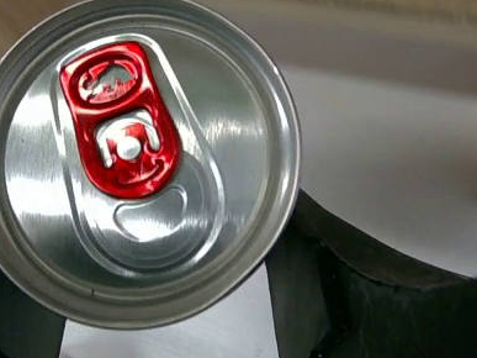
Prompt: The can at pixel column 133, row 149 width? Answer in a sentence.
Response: The real-world width of the can at pixel column 133, row 149 is close to 0.058 meters.

